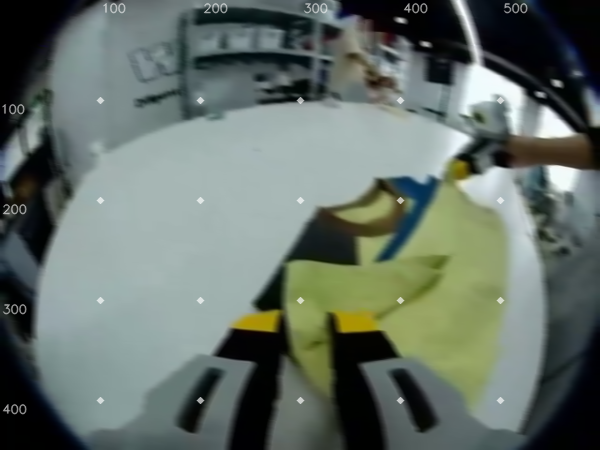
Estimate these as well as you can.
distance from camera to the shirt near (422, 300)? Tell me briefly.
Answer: About 14.0 centimetres.
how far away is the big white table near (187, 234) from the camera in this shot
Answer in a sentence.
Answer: It's roughly 18.6 centimetres from the lens.
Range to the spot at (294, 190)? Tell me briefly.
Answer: Estimated at 25.5 centimetres.
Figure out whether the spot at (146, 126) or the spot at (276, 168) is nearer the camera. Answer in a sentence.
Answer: The spot at (276, 168) sits closer.
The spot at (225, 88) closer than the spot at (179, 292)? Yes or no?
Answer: No.
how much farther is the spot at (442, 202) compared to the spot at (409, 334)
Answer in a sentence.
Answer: The spot at (442, 202) is 12.2 centimetres farther back.
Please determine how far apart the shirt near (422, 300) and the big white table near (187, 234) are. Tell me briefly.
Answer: Best guess: 23.5 centimetres.
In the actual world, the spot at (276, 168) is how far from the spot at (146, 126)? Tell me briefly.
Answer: Looks like 240.1 centimetres.
